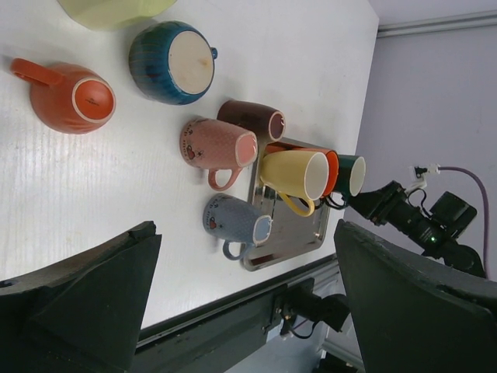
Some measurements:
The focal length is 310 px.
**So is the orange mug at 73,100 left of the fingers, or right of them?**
left

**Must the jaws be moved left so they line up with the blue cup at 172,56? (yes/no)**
yes

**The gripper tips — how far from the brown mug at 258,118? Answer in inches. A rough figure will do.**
11 in

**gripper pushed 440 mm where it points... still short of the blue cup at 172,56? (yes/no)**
no

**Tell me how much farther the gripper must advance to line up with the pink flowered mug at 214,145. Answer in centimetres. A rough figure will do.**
20 cm

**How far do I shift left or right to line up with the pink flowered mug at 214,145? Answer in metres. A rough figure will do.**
0.04 m to the left

